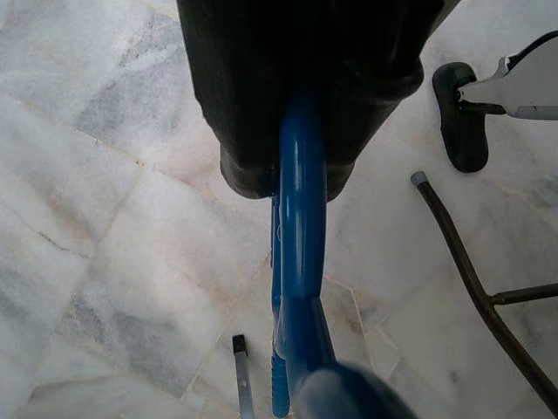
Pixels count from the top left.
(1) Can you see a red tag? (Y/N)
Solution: N
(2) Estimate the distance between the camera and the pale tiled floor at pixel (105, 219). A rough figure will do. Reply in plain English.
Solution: Approximately 632 mm.
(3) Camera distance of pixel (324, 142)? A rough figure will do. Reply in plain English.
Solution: Maybe 71 mm.
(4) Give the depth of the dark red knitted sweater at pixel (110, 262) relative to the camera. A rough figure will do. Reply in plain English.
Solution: I don't see the dark red knitted sweater anywhere in the frame.
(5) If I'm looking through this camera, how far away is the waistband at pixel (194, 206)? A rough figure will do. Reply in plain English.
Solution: I can't find the waistband in this picture.
